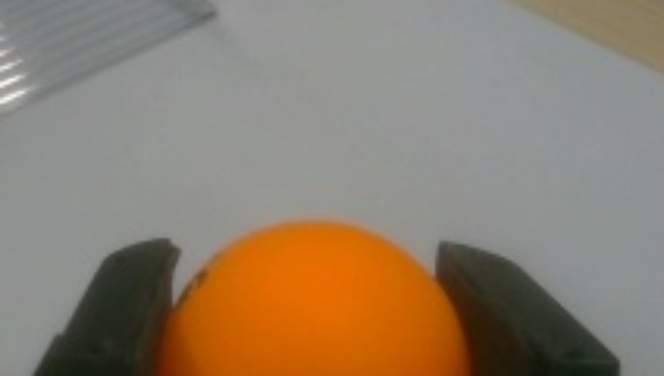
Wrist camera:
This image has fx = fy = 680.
### How far off is the spot at pixel (61,23) from whoever took this picture?
approximately 300mm

### Tell me the distance from the viewpoint to the spot at pixel (612,170).
approximately 264mm

### In this picture, how far from the camera is the spot at pixel (336,14)?
approximately 323mm

### What depth does the camera see the spot at pixel (339,10) at?
approximately 326mm

### Let me know how far beyond the spot at pixel (546,211) the spot at pixel (512,26) sits along the viewing direction.
approximately 80mm

### I'd like the distance from the camera to the spot at pixel (612,198).
approximately 253mm

